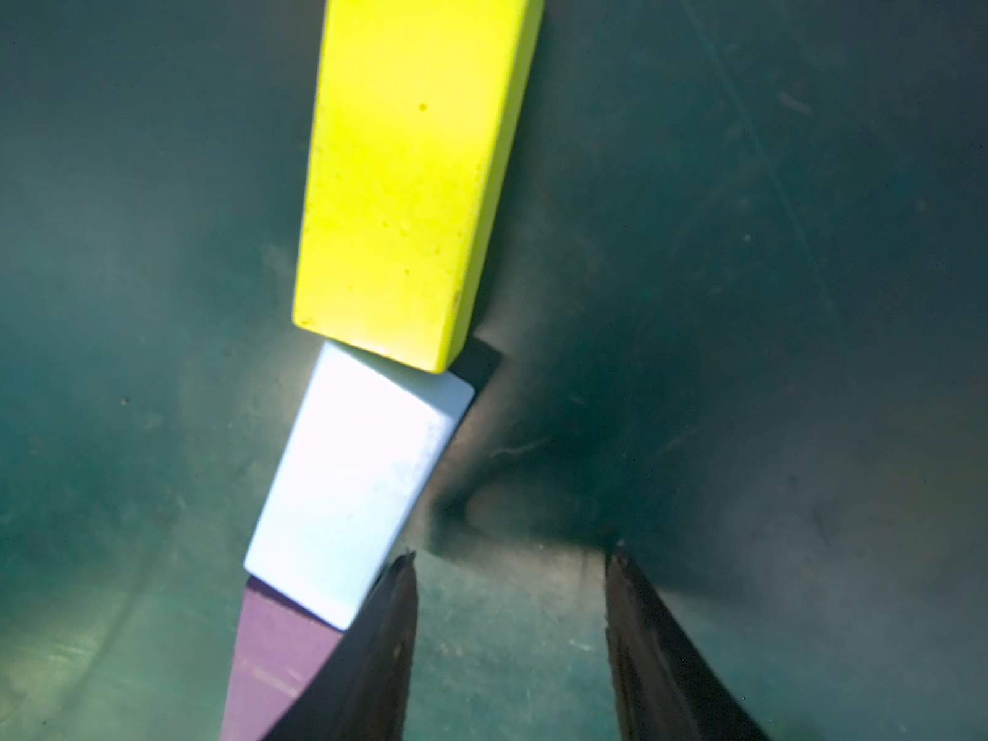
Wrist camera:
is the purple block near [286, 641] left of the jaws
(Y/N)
Y
